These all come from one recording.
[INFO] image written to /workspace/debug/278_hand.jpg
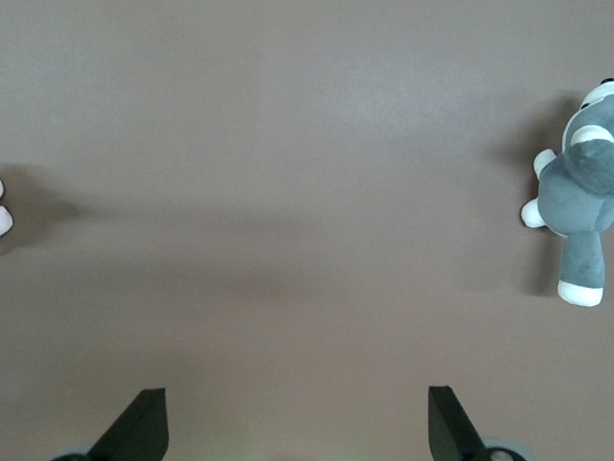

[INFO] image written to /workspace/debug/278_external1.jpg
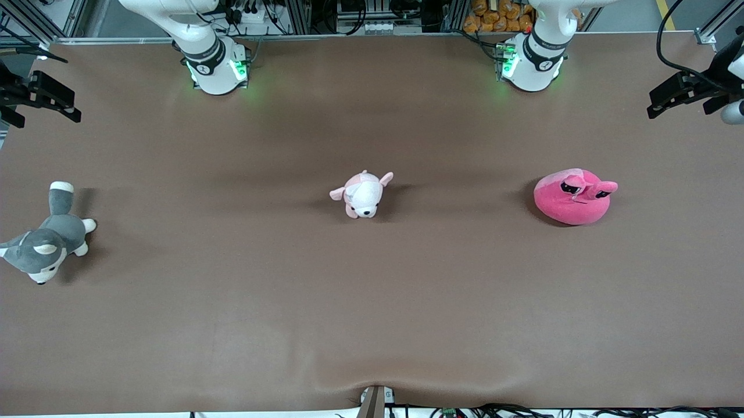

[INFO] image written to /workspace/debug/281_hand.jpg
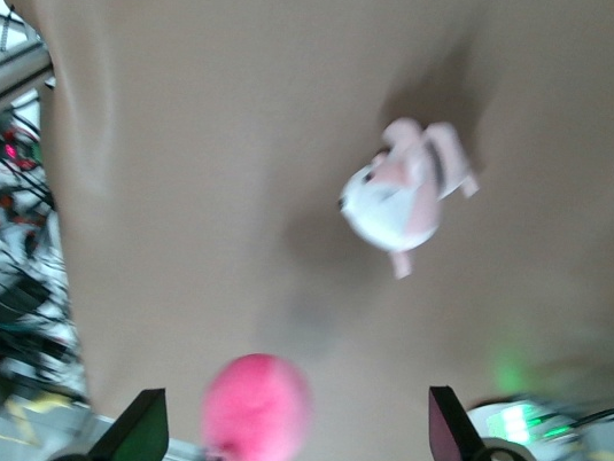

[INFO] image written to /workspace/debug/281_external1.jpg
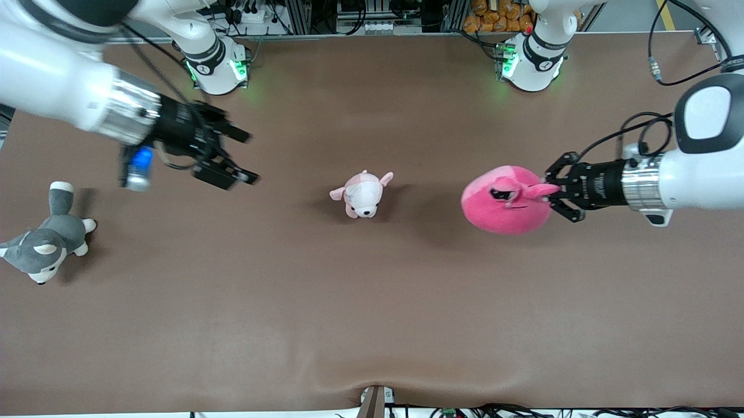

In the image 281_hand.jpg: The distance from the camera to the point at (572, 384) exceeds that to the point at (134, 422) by 29 inches.
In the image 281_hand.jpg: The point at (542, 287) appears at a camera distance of 28 inches.
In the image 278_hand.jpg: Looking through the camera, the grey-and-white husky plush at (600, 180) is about 19 inches away.
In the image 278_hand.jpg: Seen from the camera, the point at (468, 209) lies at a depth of 25 inches.
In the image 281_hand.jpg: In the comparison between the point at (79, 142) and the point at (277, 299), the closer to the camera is the point at (79, 142).
